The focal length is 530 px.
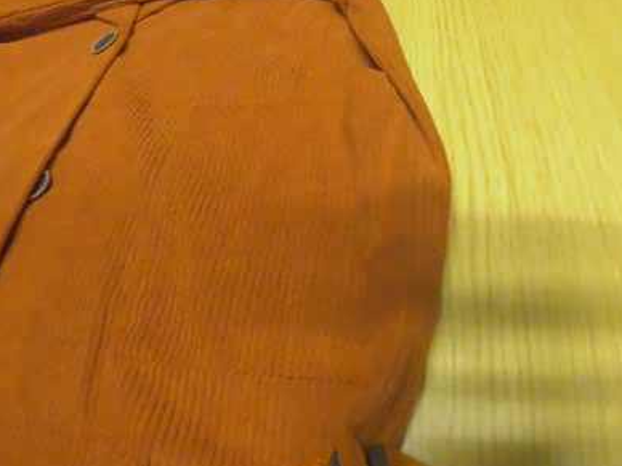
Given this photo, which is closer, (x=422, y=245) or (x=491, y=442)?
(x=491, y=442)

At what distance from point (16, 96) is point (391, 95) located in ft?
0.833

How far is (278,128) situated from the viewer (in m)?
0.242

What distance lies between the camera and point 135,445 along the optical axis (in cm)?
16.1

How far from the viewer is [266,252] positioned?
20.2cm

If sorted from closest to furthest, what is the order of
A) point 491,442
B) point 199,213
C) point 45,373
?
1. point 491,442
2. point 45,373
3. point 199,213

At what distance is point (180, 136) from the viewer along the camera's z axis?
0.249 m

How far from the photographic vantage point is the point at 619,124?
218 millimetres

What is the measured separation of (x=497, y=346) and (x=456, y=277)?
0.034m

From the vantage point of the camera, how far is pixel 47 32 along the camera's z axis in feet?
1.170

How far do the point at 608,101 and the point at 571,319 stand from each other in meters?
0.142

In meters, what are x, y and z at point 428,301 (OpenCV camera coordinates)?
(0.042, 0.028, 0.180)

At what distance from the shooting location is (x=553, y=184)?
20.4 centimetres

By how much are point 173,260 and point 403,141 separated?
4.50 inches

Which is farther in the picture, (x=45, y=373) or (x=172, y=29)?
(x=172, y=29)

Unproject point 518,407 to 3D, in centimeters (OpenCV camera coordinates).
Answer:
(6.9, 6.6, 15.4)

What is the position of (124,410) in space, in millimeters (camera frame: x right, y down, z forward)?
(-69, 72, 170)

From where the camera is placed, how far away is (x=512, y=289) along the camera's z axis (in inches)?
7.08

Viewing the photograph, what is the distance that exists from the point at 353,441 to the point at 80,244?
0.151 m

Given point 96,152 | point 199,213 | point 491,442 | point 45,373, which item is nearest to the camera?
point 491,442

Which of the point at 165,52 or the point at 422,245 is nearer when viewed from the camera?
the point at 422,245

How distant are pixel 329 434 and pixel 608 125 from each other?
0.671 ft

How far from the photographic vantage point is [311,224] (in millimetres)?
207
